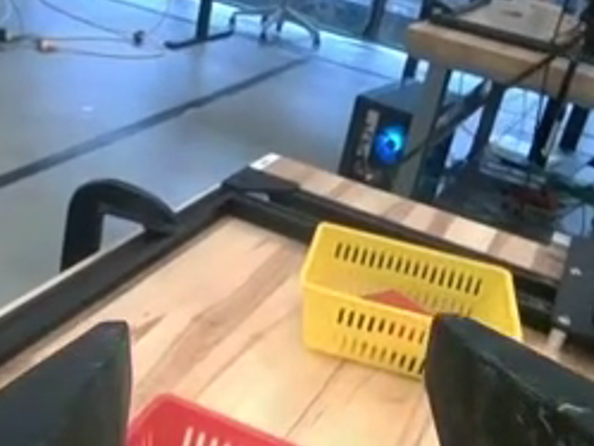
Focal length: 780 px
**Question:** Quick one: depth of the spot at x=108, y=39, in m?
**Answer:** 4.452 metres

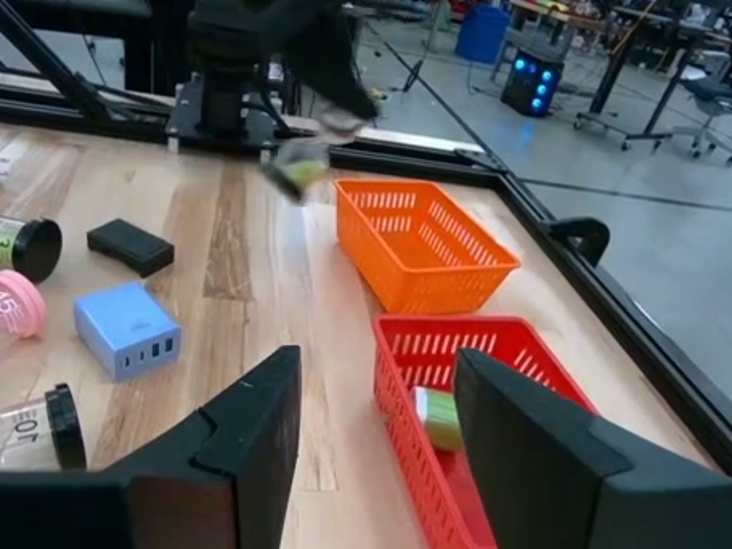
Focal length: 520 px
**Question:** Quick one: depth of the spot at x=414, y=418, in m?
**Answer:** 0.271 metres

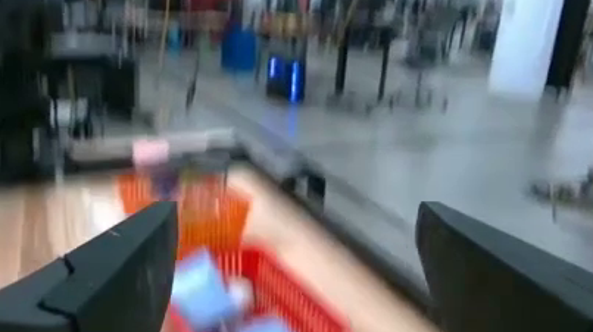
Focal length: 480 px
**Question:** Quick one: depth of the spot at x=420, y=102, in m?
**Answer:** 5.284 metres

